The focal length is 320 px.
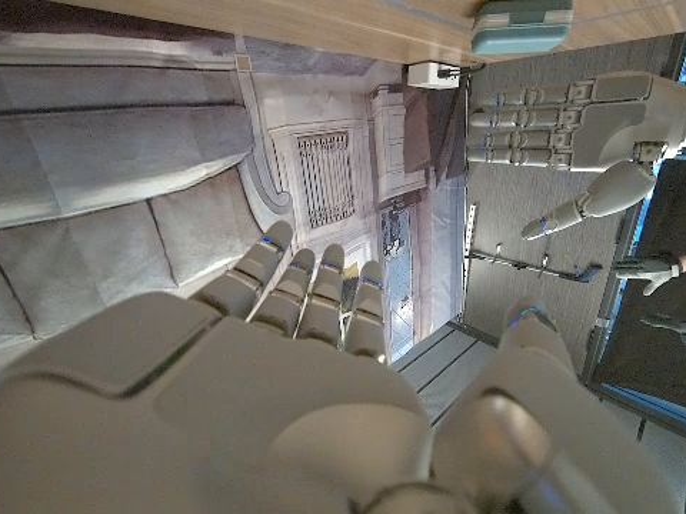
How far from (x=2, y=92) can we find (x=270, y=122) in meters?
0.350

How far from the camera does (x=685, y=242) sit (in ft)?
4.417

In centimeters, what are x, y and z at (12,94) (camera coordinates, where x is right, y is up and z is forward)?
(-40.1, 18.2, 41.9)

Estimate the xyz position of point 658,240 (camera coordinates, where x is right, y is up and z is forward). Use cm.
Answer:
(149.9, 7.2, 140.9)

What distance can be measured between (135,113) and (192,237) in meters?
0.189

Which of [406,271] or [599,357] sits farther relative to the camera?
[599,357]

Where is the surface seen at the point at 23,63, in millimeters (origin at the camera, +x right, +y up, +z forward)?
(-387, 217, 419)

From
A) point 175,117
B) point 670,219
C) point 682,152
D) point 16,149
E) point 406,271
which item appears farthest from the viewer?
point 670,219

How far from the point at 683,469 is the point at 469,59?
1928 millimetres

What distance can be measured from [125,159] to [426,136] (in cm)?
72.9

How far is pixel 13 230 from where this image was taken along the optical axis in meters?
0.446

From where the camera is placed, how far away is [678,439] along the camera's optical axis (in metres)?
1.455

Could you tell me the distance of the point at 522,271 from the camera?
187.1 centimetres

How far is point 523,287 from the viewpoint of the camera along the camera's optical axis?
1890 millimetres

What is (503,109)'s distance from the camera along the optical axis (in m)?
0.360

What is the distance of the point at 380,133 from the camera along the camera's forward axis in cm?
80.6

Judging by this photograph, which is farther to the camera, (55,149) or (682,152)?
(55,149)

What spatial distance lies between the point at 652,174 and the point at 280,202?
1.900ft

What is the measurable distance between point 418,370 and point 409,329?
1084 millimetres

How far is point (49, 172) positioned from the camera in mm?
446

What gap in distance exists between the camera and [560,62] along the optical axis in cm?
138.8

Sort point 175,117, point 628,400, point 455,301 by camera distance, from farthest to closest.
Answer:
point 628,400 → point 455,301 → point 175,117

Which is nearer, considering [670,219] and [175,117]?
[175,117]
